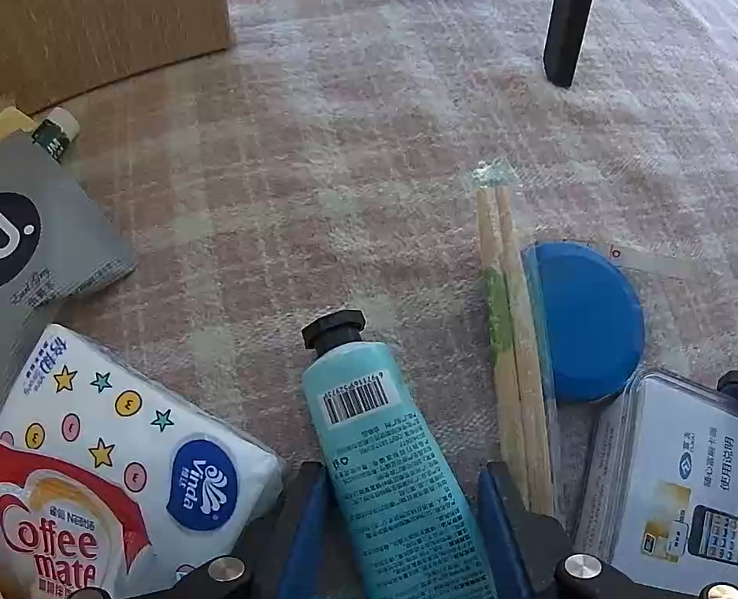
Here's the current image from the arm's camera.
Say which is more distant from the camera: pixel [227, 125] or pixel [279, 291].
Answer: Pixel [227, 125]
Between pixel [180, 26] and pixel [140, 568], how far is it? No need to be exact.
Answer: 188 mm
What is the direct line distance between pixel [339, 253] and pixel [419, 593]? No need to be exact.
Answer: 98 mm
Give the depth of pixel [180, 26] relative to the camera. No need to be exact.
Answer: 163 mm
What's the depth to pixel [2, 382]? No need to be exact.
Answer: 101 mm
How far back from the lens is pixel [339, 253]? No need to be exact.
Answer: 147 mm
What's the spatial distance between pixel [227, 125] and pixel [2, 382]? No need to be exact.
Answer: 115 mm
